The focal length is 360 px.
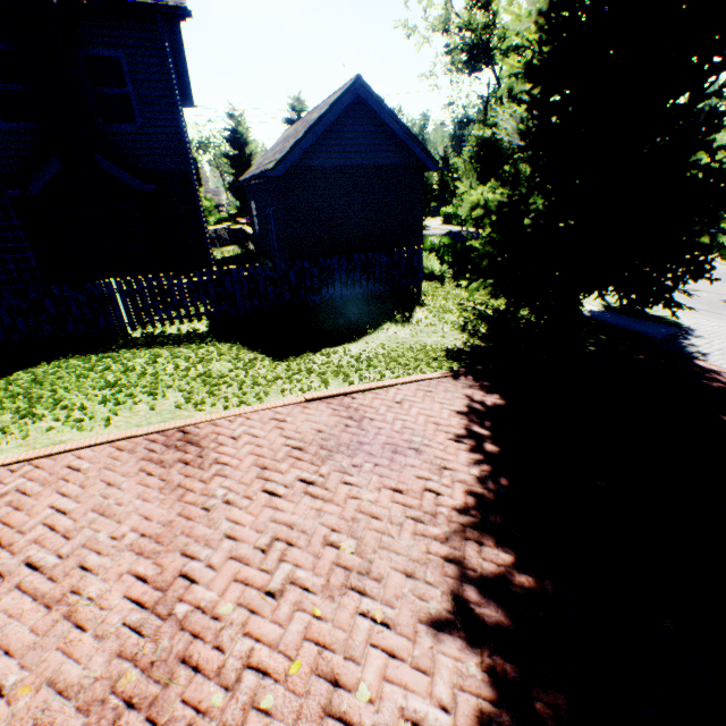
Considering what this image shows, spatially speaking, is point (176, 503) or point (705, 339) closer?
point (176, 503)

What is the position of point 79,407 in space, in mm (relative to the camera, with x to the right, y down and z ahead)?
(-4508, 714, 5781)

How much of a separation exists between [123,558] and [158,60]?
11.5 metres

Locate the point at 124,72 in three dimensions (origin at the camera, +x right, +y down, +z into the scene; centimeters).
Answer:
(-594, -723, 902)

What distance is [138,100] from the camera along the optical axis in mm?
9359

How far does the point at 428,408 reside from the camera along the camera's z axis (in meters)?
6.15

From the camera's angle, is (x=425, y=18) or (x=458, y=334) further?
(x=425, y=18)

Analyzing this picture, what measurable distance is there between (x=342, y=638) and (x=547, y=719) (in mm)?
1481

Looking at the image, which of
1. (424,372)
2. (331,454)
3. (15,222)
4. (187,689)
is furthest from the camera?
(15,222)

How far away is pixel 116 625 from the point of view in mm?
2934

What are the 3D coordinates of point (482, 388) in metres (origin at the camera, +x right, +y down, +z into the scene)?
(2.30, 0.49, 6.96)

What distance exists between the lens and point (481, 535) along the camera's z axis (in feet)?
12.5

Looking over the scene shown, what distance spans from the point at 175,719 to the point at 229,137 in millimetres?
39005

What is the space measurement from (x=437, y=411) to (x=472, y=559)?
2792mm

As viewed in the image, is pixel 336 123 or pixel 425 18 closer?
pixel 336 123

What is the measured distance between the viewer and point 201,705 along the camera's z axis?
2.47m

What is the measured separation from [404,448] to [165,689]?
11.2 ft

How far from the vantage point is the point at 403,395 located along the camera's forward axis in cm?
656

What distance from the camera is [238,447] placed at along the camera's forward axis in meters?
5.02

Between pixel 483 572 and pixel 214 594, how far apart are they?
2.44 metres

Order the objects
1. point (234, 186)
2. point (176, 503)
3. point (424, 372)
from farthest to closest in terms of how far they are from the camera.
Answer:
point (234, 186) → point (424, 372) → point (176, 503)

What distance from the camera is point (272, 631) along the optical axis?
289 centimetres

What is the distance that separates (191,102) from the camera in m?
17.5
